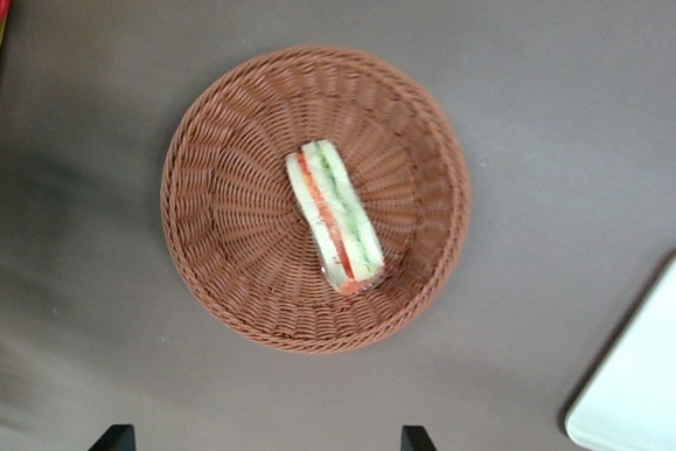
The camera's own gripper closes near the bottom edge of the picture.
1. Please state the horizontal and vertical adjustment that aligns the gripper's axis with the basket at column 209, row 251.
left 3.5 in and up 1.4 in
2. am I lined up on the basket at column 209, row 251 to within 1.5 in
no
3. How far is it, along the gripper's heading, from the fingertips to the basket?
about 13.0 in
